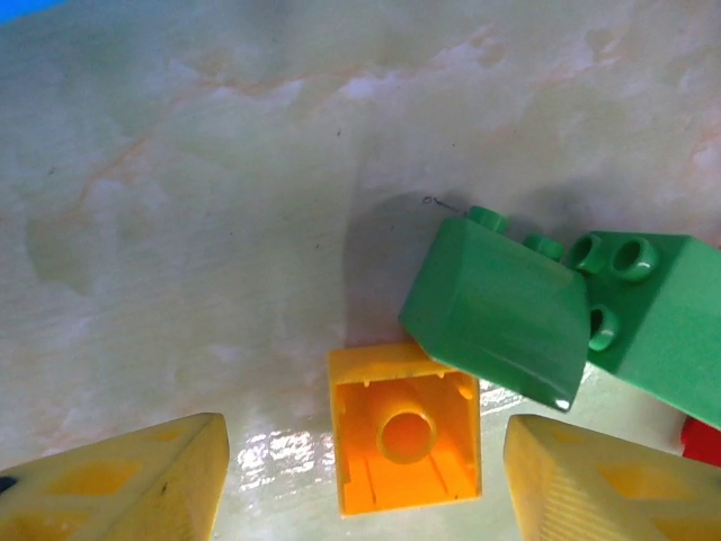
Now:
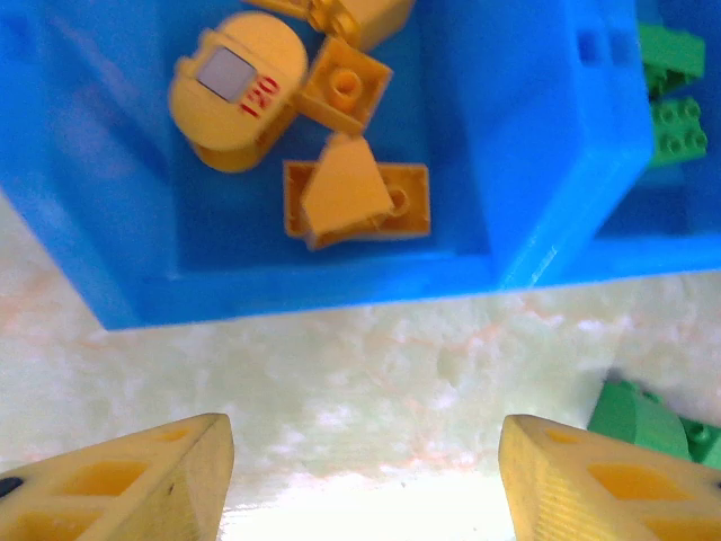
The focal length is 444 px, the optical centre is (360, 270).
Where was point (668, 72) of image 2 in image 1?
out of view
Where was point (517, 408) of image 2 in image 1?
[243, 304]
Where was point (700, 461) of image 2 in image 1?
[639, 329]
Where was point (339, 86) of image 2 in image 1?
out of view
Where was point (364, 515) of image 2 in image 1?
out of view
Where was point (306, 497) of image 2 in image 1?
out of view
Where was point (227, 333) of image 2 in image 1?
out of view
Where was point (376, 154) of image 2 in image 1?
out of view
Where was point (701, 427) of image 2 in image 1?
[643, 249]
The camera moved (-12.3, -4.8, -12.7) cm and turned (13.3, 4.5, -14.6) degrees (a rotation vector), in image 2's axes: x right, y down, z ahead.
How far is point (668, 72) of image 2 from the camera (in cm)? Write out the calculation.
Match in image 1: out of view, so can't triangulate
Depth ≈ 23.2 cm
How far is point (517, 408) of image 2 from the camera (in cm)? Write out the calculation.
Match in image 1: (243, 304)
Lens distortion: small
Corrected for the turn = (243, 304) rotated by (-13.3, -4.5, 14.6) degrees = (181, 375)
Shift in x = 181 − 517 = -336 px
Pixels from centre = 181 − 360 = -179 px
Depth = (focal length × move right − pixels from centre × move ahead) ÷ shift = (444 × (-12.3) − (-179) × (-12.7)) ÷ (-336) = (-5461.2 − 2273.3) ÷ (-336) = -7734.5 ÷ (-336) = 23.0 cm
